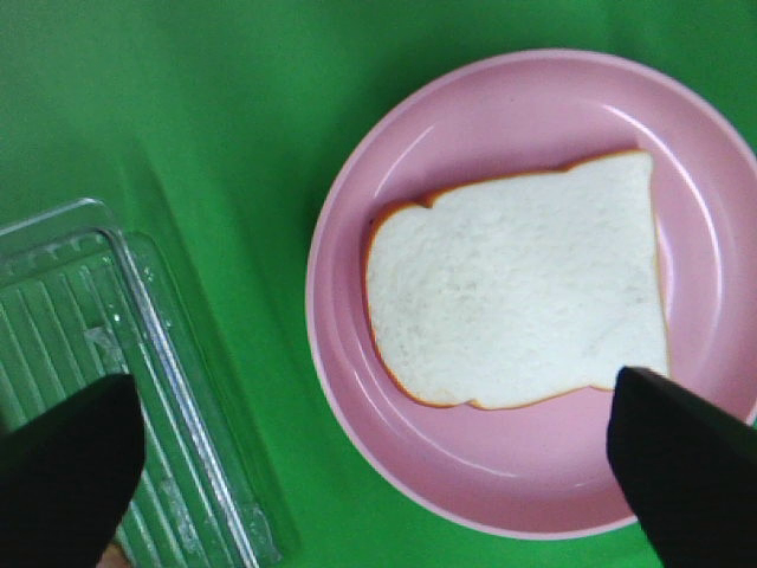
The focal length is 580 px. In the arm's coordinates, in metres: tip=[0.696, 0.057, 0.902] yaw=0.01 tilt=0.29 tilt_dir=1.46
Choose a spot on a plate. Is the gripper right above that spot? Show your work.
Plate: at (522, 472)
Going straight down, the gripper lands at: (357, 302)
Error right in the picture ≈ 0.080 m
Error up in the picture ≈ -0.082 m
Picture right, in the arm's axes = (cos(yaw), sin(yaw)) = (cos(0.01), sin(0.01)) = (1.000, 0.010)
Picture up, in the arm's axes = (-sin(yaw), cos(yaw)) = (-0.010, 1.000)
Move = error right * picture right + error up * picture up = 0.080 * (1.000, 0.010) + (-0.082) * (-0.010, 1.000) = (0.081, -0.081) m
Goal = tip + move = (0.696, 0.057) + (0.081, -0.081) = (0.777, -0.024) m
Length of the move = sqrt(0.081^2 + (-0.081)^2) = 0.115 m
Lined up (within 0.02 m)? 0.115 >= 0.02, so no
